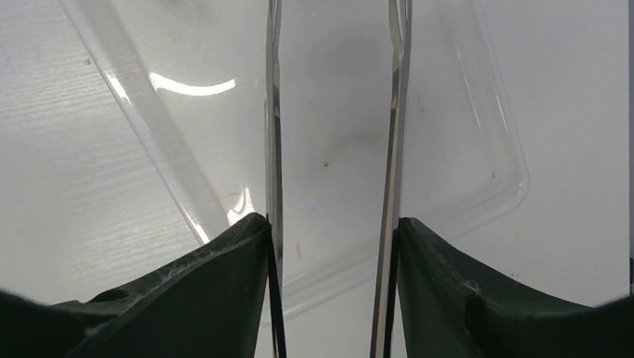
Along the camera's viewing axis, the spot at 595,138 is 0.324 metres out.
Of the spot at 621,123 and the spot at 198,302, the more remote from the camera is the spot at 621,123.
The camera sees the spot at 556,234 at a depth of 0.345 metres.
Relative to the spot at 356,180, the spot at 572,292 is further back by 0.061 metres.
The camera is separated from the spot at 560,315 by 0.041 metres.
